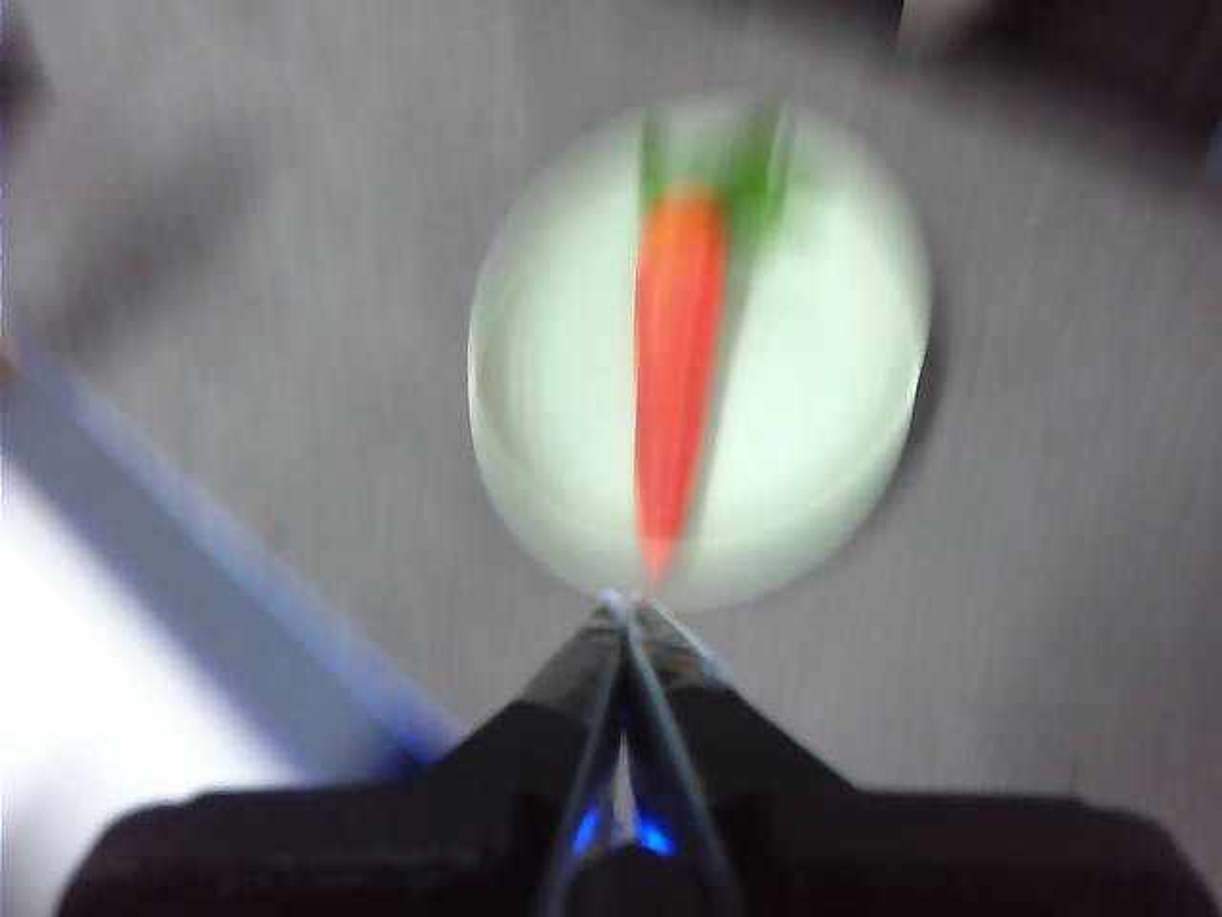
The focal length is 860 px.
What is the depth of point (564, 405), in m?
0.407
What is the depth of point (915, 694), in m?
0.330
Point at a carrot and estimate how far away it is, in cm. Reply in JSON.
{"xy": [684, 234], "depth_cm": 38.3}
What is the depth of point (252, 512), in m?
0.420
